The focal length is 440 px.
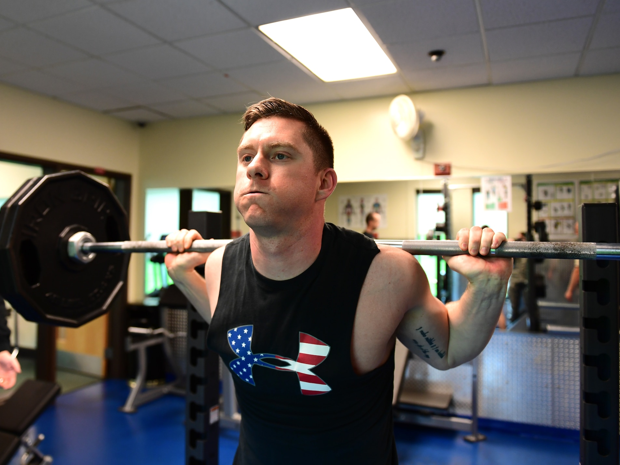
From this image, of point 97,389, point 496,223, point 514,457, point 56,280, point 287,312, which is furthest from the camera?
point 97,389

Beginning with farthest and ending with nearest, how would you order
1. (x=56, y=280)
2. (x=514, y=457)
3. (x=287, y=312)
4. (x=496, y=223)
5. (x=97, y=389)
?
(x=97, y=389) → (x=496, y=223) → (x=514, y=457) → (x=56, y=280) → (x=287, y=312)

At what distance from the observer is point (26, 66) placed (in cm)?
315

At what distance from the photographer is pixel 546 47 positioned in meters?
2.73

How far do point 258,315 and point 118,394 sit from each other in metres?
3.78

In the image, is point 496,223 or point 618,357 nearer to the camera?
point 618,357

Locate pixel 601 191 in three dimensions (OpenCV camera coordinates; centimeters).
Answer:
(212, -30, 322)

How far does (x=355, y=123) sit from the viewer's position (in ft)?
12.7

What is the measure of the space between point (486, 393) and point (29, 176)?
4.64m

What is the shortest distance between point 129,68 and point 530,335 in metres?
3.50

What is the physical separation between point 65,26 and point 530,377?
12.5 ft

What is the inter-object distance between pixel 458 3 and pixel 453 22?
0.22m

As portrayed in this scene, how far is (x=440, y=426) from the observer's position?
3190 mm

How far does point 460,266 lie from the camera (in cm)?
97

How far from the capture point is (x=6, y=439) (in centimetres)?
245

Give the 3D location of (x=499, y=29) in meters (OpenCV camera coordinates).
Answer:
(1.08, -1.16, 2.52)

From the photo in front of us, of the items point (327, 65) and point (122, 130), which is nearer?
point (327, 65)

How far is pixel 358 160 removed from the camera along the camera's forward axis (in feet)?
12.7

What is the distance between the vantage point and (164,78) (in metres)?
3.39

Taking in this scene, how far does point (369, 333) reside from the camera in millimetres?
989

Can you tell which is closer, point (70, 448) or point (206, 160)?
point (70, 448)

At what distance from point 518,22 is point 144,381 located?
3991 mm

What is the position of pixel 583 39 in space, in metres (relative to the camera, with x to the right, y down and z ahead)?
(1.62, -1.14, 2.62)
